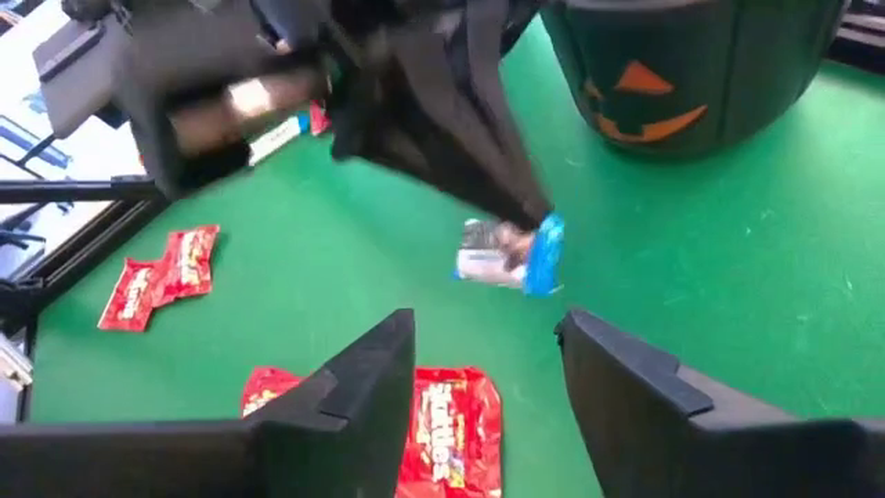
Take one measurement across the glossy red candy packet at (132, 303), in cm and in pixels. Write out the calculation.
True span ≈ 7.5 cm
Endpoints: (121, 330), (150, 262)
Span in pixels = sqrt((150 - 121)^2 + (330 - 262)^2) = 74 px
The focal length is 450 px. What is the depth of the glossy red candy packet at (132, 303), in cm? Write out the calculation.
Depth = focal length * true span / span in pixels = 450 * 7.5 / 74 = 45.6 cm
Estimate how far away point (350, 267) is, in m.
0.386
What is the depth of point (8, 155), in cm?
266.1
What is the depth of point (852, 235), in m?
0.247
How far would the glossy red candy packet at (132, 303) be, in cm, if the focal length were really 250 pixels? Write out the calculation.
Depth = focal length * true span / span in pixels = 250 * 7.5 / 74 = 25.3 cm
